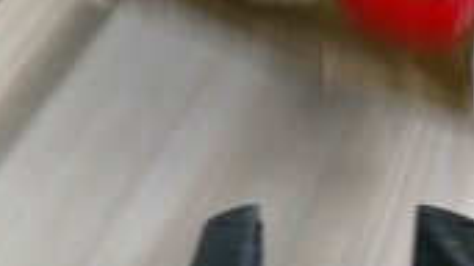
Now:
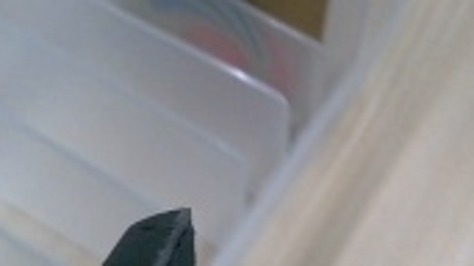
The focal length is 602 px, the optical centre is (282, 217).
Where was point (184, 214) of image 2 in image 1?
on the gripper
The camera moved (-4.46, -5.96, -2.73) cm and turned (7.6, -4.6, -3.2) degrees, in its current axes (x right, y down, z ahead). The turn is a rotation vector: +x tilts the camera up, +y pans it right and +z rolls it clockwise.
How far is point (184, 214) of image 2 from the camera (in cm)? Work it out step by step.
In image 1: it moves with the camera, so can't triangulate
Depth by eye ≈ 9.6 cm
